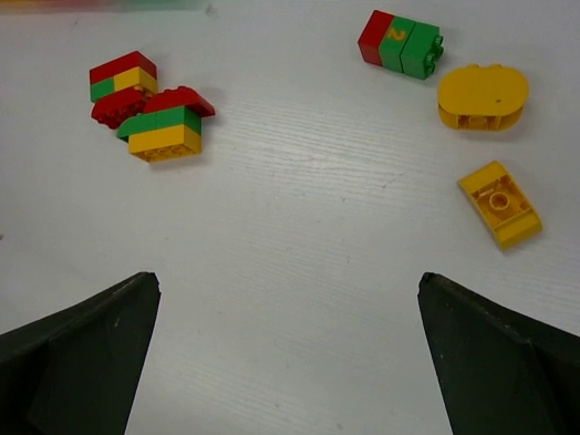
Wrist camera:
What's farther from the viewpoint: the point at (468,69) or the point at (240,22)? point at (240,22)
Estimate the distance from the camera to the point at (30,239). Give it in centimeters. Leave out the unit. 49.1
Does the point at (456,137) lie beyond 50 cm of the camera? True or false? False.
